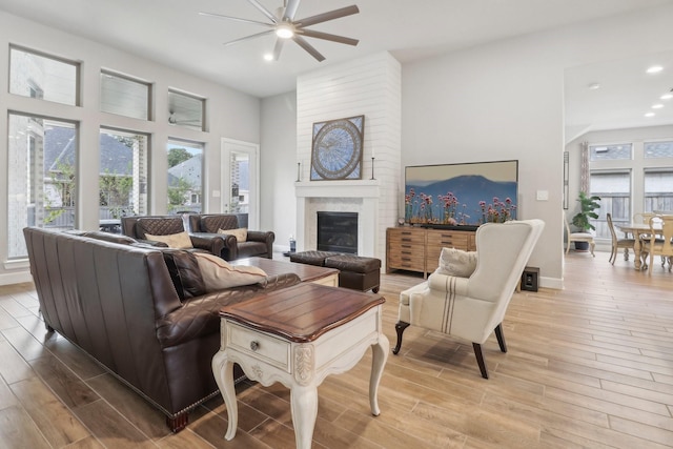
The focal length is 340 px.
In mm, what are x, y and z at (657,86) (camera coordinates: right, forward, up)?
(5181, 5422, 2222)

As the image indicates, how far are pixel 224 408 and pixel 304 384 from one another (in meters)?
0.84

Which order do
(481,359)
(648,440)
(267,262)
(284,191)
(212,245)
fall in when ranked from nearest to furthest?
(648,440)
(481,359)
(267,262)
(212,245)
(284,191)

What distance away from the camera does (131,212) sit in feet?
19.2

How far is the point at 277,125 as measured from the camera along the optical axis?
24.9 feet

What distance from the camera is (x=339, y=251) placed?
5.94 metres

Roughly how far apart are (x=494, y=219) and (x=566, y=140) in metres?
5.19

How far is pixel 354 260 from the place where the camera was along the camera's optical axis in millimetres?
3967

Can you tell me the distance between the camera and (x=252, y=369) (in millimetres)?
1425

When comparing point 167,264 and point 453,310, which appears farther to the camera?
point 453,310

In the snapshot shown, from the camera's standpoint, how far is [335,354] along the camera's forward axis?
1409mm

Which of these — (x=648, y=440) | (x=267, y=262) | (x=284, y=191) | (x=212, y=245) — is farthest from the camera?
(x=284, y=191)

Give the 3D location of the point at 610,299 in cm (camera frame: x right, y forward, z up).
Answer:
(326, 400, -89)

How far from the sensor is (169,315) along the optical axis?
5.05 feet

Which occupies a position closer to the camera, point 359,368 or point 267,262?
point 359,368

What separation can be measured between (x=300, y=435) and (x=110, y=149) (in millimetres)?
5915

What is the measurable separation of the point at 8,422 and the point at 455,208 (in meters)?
4.95

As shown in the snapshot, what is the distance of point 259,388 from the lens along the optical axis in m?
2.01

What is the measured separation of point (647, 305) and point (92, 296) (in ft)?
17.2

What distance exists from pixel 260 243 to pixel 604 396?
179 inches

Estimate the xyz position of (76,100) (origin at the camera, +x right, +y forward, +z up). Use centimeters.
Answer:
(-389, 502, 185)

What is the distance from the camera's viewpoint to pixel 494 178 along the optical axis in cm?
472

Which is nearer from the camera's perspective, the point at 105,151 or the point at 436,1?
the point at 436,1
